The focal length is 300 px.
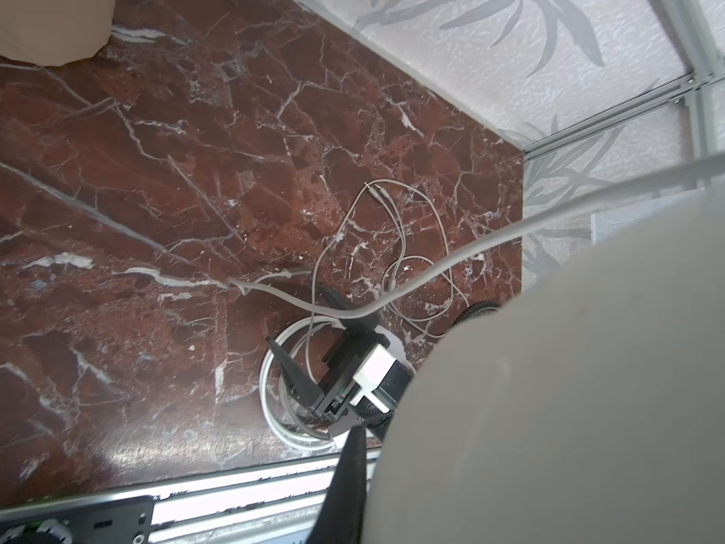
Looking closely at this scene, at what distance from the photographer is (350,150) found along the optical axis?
1.860ft

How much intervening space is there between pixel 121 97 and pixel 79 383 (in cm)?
32.5

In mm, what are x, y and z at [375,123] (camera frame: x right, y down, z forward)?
(27, -273, 601)

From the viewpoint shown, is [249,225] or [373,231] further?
[373,231]

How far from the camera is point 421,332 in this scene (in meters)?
0.621

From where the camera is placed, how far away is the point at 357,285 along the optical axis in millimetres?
554

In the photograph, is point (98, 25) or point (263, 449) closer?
point (98, 25)

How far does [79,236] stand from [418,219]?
1.714ft

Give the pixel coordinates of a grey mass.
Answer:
[607,352]

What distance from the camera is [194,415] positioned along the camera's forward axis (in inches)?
16.34

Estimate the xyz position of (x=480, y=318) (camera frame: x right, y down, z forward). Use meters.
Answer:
(0.025, 0.009, 0.064)

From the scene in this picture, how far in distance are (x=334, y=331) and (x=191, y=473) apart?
0.836 feet

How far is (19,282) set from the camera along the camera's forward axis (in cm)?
34.6

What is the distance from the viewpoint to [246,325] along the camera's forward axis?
455 millimetres

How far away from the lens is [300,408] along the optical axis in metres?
0.486

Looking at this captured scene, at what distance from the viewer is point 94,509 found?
35.5cm

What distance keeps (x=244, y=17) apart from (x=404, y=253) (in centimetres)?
44.9

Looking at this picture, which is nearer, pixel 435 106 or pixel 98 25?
pixel 98 25
